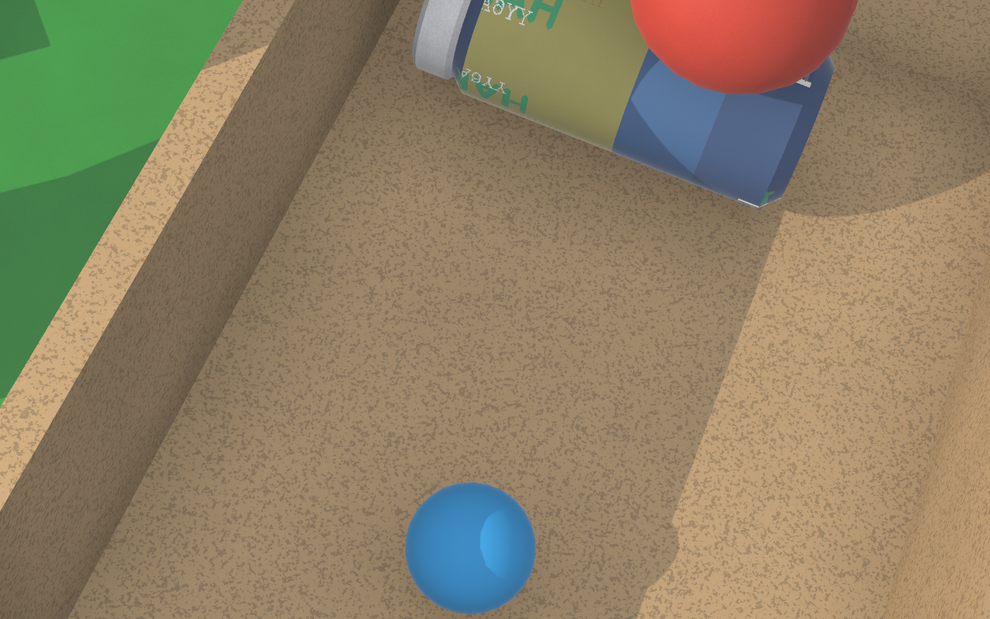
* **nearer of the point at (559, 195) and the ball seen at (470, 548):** the ball seen at (470, 548)
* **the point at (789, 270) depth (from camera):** 25.2 in
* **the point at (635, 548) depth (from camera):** 23.0 in
